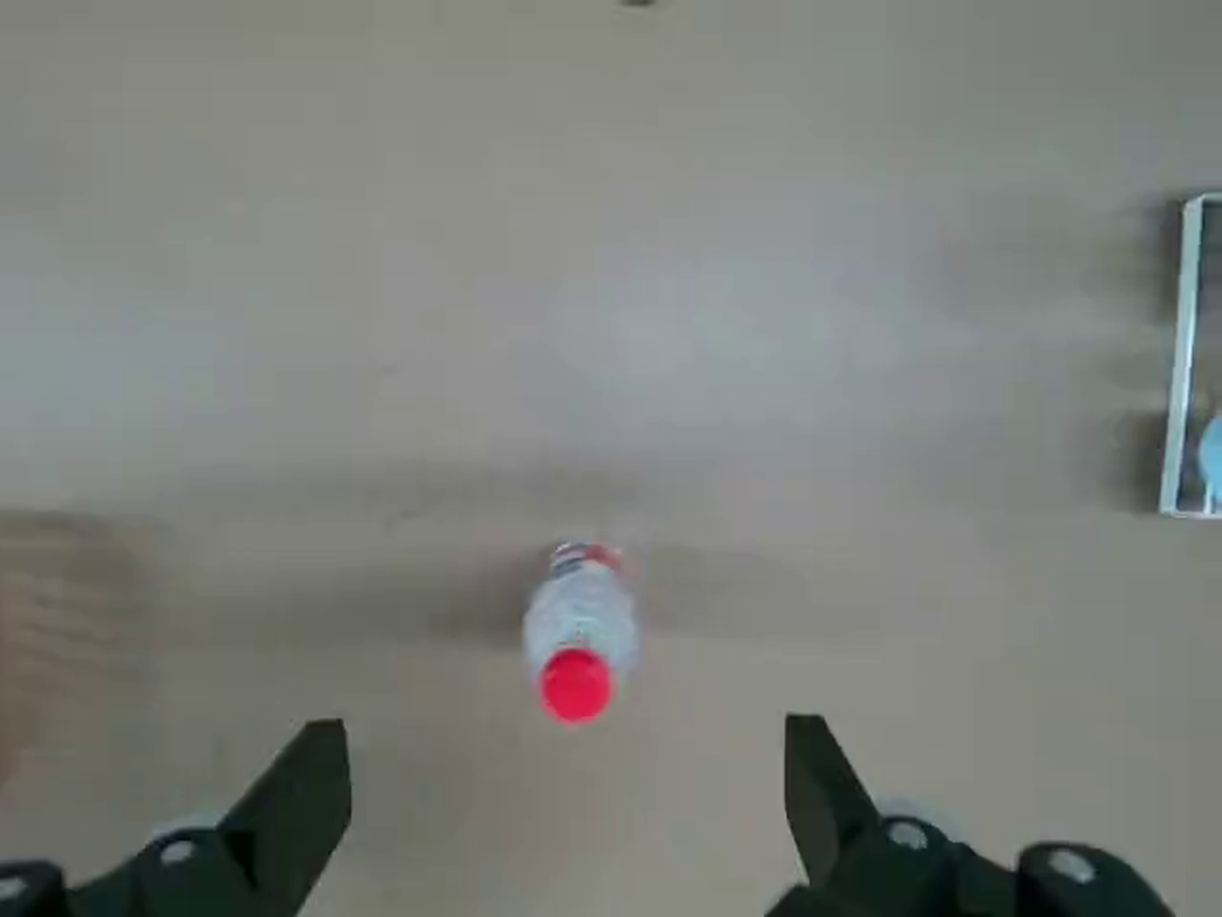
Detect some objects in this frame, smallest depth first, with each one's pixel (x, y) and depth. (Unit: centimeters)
1. bottle with red cap: [581, 635], 35.4 cm
2. brown ribbed object: [69, 587], 54.4 cm

